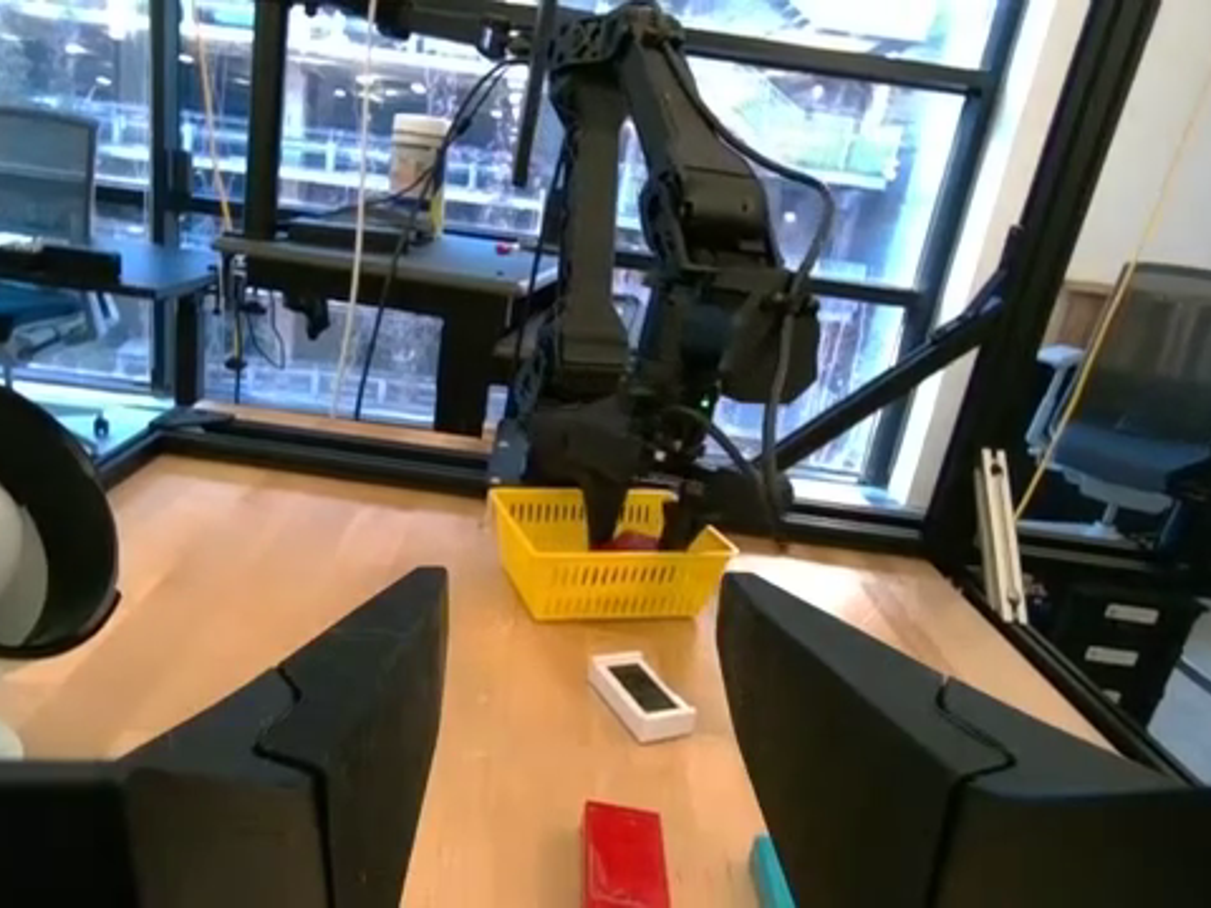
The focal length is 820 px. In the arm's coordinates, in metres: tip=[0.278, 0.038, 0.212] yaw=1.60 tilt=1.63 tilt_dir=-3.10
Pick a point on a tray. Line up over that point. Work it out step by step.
Tray: pixel (606, 578)
Going straight down, the gripper lands: below the image
Gap right in the image ≈ 0.076 m
Gap up in the image ≈ 0.390 m
Image right, in the arm's axes = (cos(yaw), sin(yaw)) = (cos(1.60), sin(1.60)) = (-0.029, 1.000)
Image up, in the arm's axes = (-sin(yaw), cos(yaw)) = (-1.000, -0.029)
Move = gap right × image right + gap up × image up = 0.076 × (-0.029, 1.000) + 0.390 × (-1.000, -0.029) = (-0.392, 0.065) m
New position = tip + move = (0.278, 0.038) + (-0.392, 0.065) = (-0.114, 0.103) m
Distance to move = √((-0.392)² + 0.065²) = 0.397 m
Lined up before the move (within 0.02 m)? 0.397 ≥ 0.02, so no
